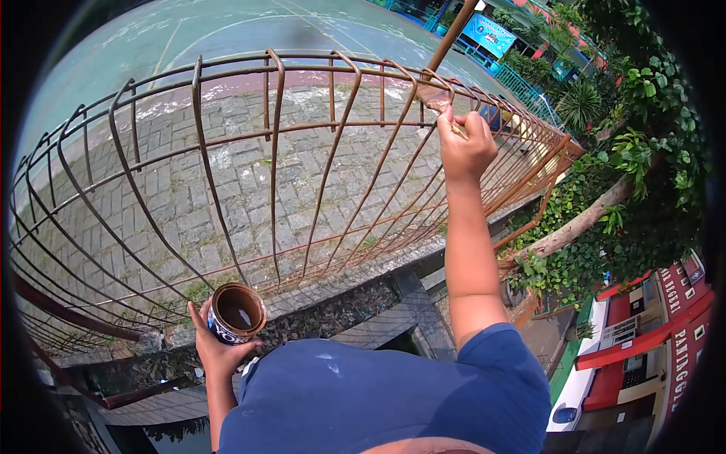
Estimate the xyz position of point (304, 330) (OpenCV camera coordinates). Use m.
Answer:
(-0.386, 0.637, 1.368)

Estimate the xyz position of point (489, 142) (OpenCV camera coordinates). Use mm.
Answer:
(167, -119, 262)

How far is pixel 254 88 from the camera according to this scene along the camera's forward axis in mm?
1541

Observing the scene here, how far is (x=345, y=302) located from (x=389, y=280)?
0.376m

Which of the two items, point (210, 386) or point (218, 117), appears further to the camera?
point (218, 117)

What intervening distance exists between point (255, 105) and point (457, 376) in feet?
6.529

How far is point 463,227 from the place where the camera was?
336mm

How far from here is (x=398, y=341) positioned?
1.774 metres

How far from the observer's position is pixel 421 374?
0.762ft

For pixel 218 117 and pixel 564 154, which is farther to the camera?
pixel 218 117

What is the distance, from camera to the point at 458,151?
28.3 cm

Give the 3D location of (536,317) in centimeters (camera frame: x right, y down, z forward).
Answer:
(324.1, 161.3, 326.9)

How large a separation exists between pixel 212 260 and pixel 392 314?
1.186 metres

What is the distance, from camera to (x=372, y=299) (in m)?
1.656

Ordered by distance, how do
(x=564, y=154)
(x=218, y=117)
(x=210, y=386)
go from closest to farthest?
(x=210, y=386)
(x=564, y=154)
(x=218, y=117)

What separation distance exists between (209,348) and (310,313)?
116.6 centimetres

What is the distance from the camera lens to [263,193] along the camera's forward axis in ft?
4.062

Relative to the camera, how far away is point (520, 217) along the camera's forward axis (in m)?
3.024

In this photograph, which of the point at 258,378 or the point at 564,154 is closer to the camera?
the point at 258,378

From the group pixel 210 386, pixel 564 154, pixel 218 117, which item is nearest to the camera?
pixel 210 386

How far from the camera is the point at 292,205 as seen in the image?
4.217 feet

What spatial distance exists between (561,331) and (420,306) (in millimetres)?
5053

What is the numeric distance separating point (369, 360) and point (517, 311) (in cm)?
316.2
